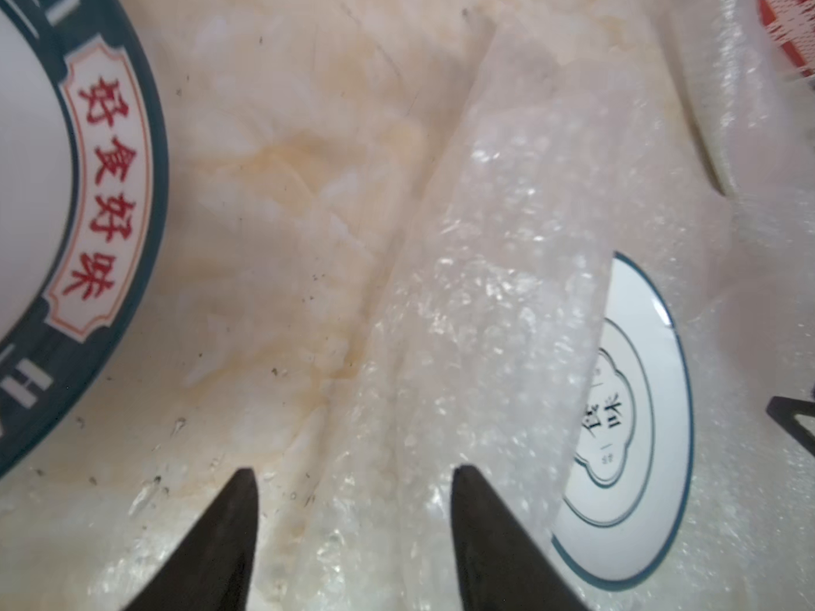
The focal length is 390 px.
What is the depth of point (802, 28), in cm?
55.6
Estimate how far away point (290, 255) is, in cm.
17.5
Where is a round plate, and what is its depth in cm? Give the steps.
Position in the image: (632, 464)
Edge pixels: (603, 587), (666, 307)
Size in pixels = sqrt((666 - 603)^2 + (587 - 307)^2) = 287 px
Real size: about 18.8 cm
Depth = focal length * real size / size in pixels = 390 * 18.8 / 287 = 25.5 cm
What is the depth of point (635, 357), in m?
0.279
